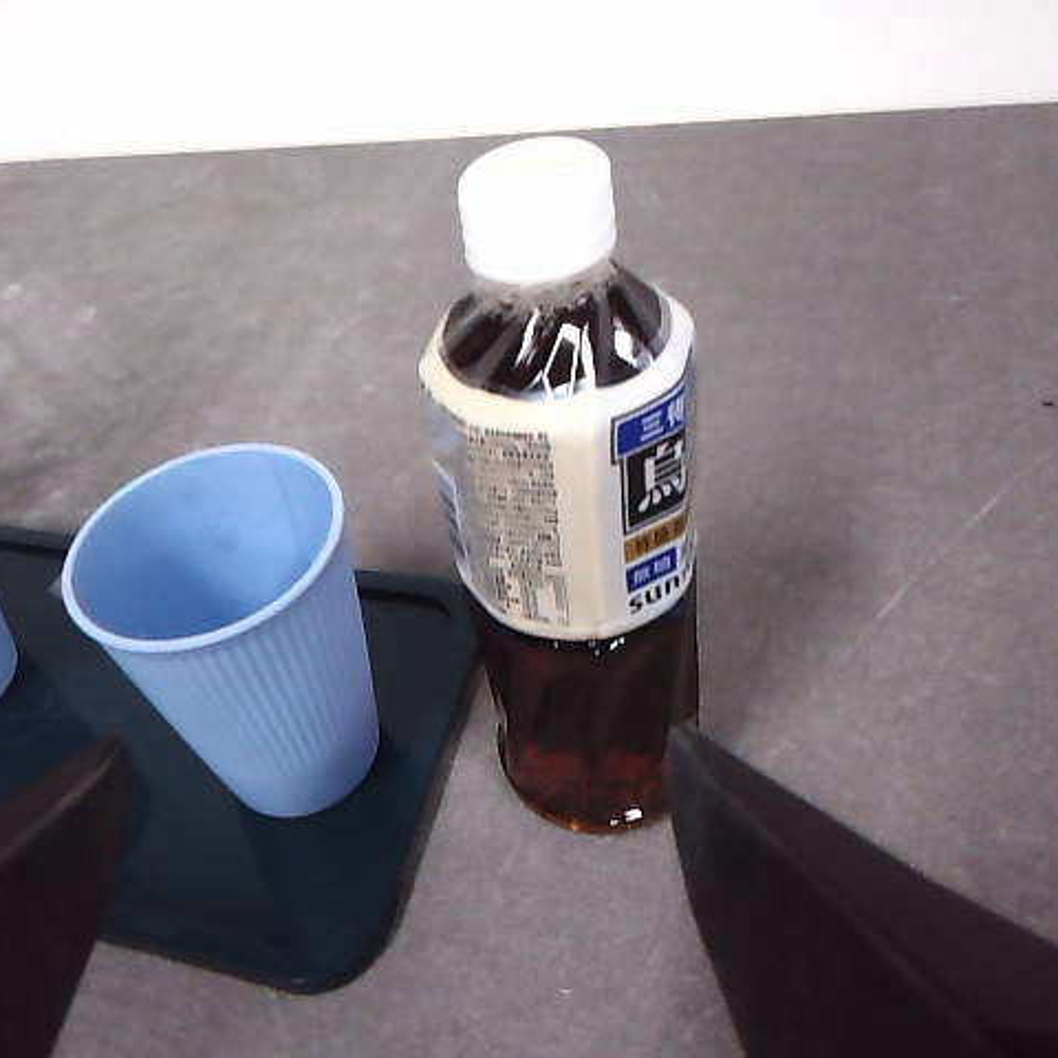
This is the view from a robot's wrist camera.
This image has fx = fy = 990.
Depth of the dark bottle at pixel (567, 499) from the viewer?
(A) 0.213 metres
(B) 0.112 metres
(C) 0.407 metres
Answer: A
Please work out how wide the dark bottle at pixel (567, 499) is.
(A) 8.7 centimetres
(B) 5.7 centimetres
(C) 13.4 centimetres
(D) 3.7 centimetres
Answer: B
